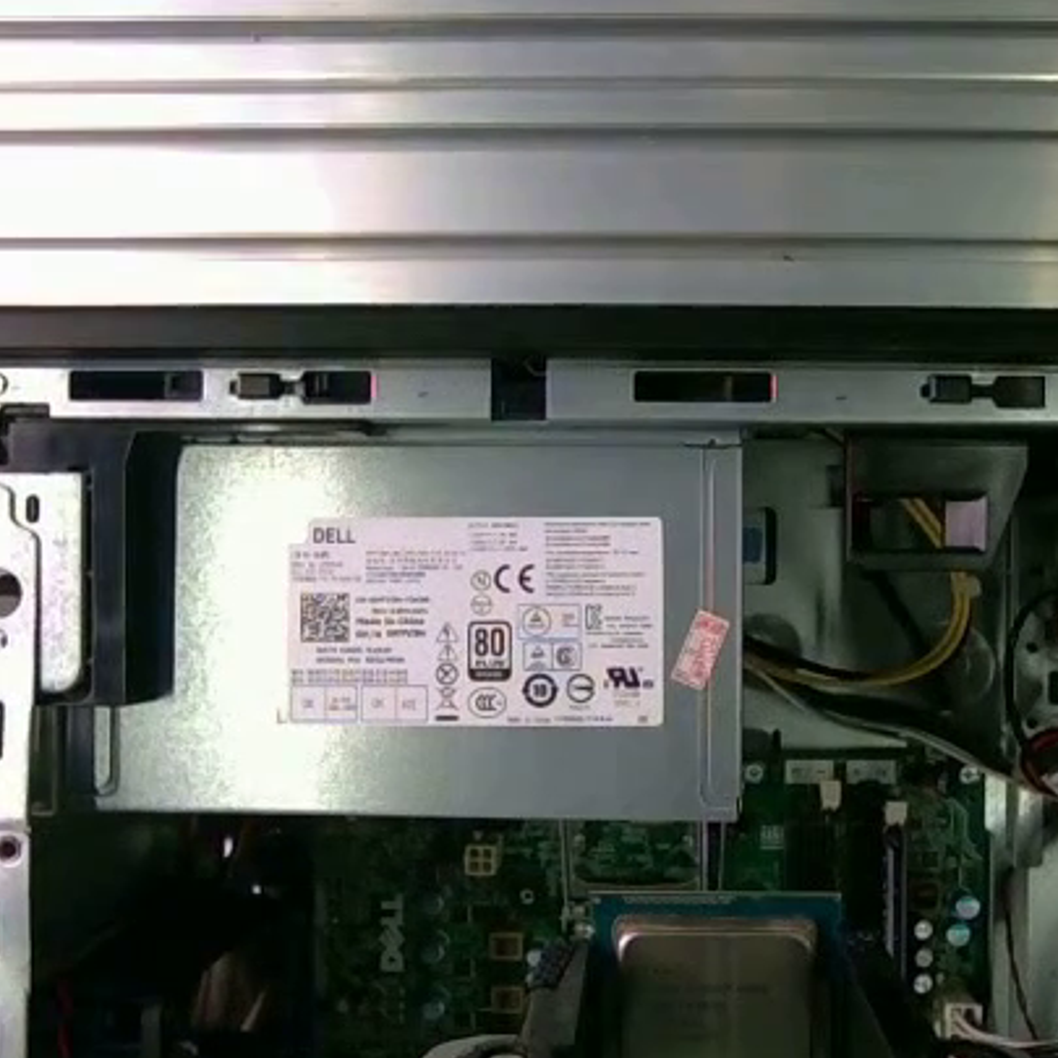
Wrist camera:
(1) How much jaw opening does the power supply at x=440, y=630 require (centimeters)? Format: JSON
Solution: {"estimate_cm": 7.7}
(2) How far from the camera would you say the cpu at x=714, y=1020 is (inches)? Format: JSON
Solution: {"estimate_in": 5.9}
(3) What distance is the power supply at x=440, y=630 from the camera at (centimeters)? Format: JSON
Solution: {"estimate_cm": 21.1}
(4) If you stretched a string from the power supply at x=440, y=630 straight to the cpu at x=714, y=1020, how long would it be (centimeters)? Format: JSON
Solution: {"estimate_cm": 9.7}
